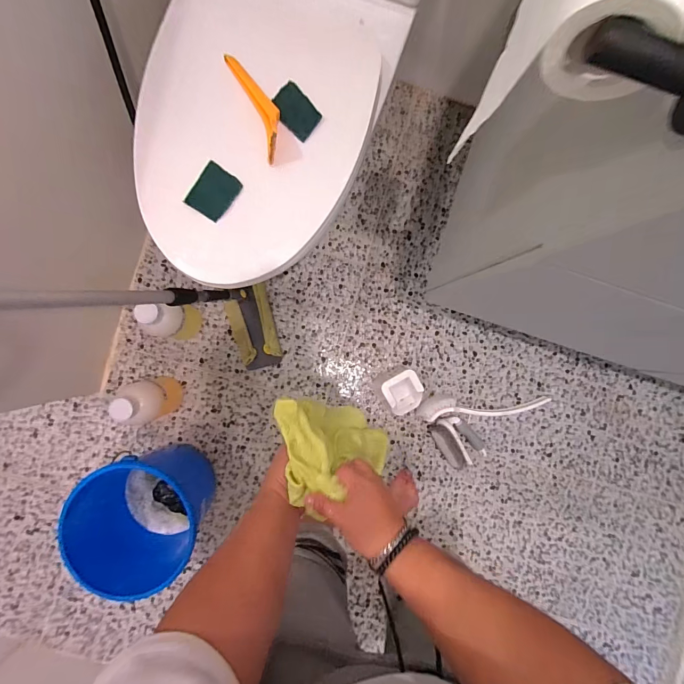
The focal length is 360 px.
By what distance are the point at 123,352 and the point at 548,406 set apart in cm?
116.4

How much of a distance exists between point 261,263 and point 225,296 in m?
0.342

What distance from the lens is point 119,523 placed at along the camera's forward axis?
2.543 feet

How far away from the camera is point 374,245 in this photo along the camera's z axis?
1006 mm

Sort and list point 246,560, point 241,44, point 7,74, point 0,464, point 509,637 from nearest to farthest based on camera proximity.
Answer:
point 509,637, point 246,560, point 241,44, point 7,74, point 0,464

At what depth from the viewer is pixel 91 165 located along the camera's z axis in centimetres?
91.6

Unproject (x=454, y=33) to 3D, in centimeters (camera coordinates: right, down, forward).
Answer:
(24.9, -68.3, 80.2)

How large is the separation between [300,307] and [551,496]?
87.0cm

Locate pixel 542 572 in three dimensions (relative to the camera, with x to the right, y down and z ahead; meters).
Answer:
(0.553, 0.639, 1.003)

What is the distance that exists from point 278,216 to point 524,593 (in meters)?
1.150

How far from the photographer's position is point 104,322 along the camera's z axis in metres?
0.912

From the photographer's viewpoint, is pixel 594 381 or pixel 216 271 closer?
pixel 216 271

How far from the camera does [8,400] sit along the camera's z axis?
0.744m

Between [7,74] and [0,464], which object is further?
[0,464]

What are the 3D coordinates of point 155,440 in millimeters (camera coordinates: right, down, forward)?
(-489, 257, 949)

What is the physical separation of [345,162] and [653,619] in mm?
1415

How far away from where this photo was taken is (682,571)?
1.001 metres

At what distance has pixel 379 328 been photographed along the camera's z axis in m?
0.999

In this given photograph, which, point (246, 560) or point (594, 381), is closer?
point (246, 560)

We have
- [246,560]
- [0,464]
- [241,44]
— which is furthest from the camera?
[0,464]

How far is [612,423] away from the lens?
40.42 inches

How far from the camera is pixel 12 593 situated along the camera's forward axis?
3.071 ft

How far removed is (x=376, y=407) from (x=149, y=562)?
62.8 centimetres
